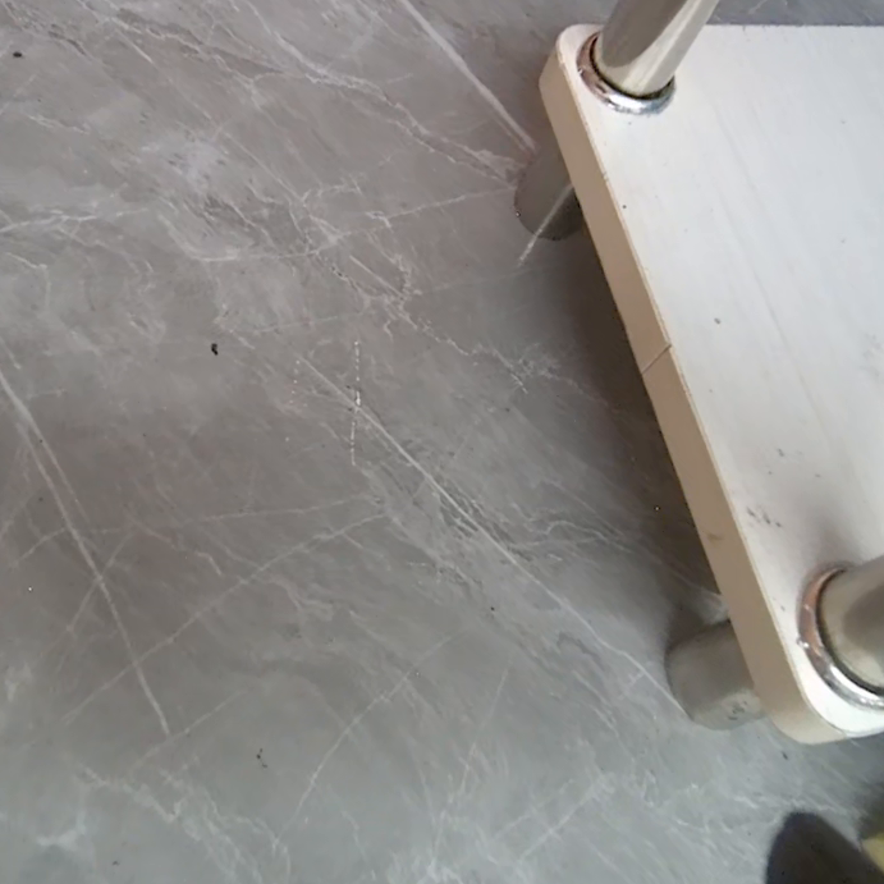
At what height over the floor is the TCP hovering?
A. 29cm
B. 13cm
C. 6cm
B

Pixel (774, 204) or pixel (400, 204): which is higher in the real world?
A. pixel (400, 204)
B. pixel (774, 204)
B

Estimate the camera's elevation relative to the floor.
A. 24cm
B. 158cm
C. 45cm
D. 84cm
A

